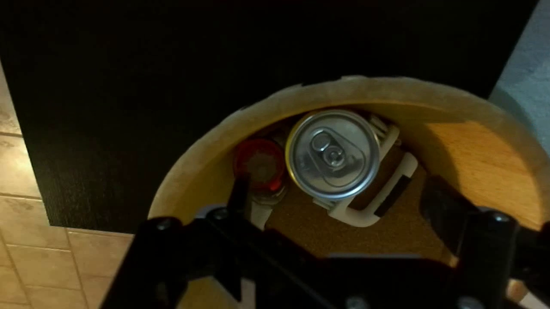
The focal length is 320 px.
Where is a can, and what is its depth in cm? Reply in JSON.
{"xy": [331, 149], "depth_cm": 18.6}
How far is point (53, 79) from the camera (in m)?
0.323
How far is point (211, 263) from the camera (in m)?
0.115
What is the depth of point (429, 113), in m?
0.194
